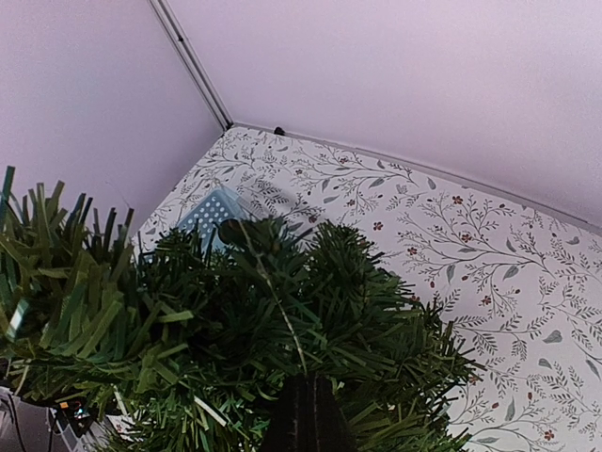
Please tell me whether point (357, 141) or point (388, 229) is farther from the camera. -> point (357, 141)
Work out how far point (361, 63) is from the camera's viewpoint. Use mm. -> 480 mm
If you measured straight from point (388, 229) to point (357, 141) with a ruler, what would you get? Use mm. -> 227 mm
